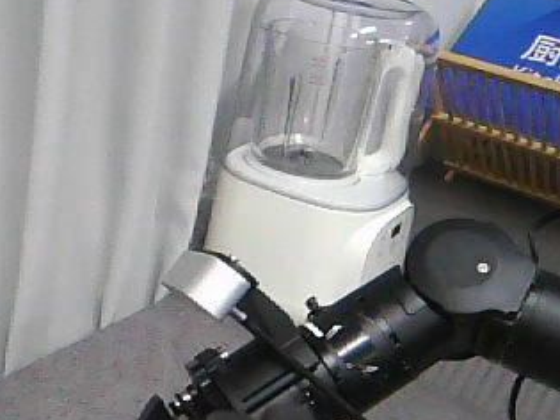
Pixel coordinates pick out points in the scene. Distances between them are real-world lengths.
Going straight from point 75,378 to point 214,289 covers 46.2 centimetres.
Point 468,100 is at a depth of 138.5 centimetres.
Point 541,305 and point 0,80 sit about 45.1 centimetres from each other.
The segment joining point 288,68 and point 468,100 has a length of 52.5 centimetres.
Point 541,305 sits 44.8 centimetres from the camera.
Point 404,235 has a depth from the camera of 102.0 centimetres.
